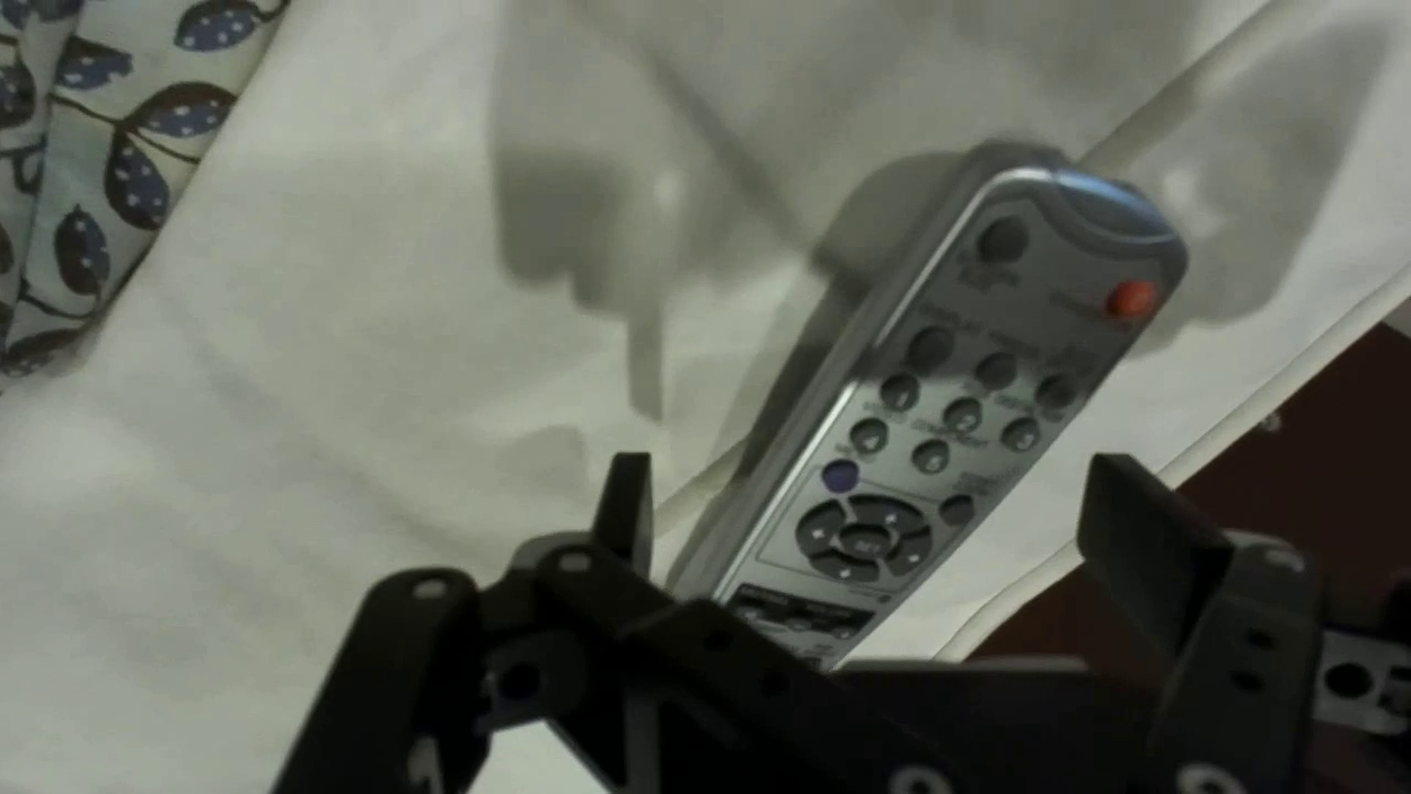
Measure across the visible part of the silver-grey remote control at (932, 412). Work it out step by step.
True size ≈ 4.6 cm
Opposite edges: (838, 340), (1020, 479)
Size in pixels = √((1020 − 838)² + (479 − 340)²) = 229 px
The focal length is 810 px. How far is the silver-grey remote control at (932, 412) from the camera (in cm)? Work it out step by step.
Distance = focal length × true size / size in pixels = 810 × 4.6 / 229 = 16.3 cm
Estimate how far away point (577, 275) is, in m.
0.178
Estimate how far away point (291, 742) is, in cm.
23.4
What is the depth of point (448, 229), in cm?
17.8
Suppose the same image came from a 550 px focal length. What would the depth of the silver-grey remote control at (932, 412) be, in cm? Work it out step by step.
Distance = focal length × true size / size in pixels = 550 × 4.6 / 229 = 11.0 cm
